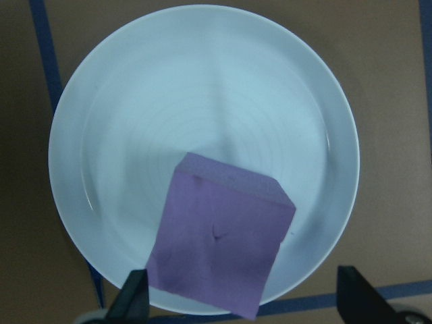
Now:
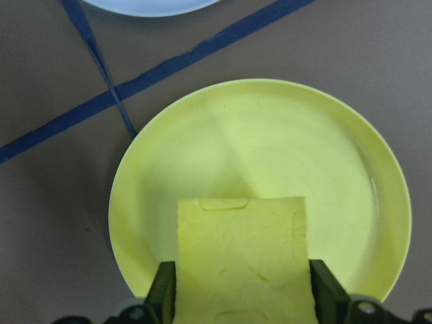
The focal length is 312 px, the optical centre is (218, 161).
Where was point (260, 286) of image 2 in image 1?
out of view
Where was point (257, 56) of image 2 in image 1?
out of view
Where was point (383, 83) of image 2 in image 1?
out of view
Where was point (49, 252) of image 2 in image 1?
out of view
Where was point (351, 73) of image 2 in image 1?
out of view
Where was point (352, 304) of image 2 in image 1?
on the gripper
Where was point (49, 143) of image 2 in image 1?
out of view
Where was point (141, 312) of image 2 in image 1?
on the gripper
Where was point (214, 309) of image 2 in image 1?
out of view
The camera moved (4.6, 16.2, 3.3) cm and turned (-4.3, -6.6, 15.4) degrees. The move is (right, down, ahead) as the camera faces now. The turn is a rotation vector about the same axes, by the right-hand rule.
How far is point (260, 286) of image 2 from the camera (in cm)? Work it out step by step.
Match in image 1: out of view, so can't triangulate
Depth by eye ≈ 13.7 cm
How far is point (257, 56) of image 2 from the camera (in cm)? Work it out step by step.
Match in image 1: out of view, so can't triangulate
Depth by eye ≈ 19.4 cm
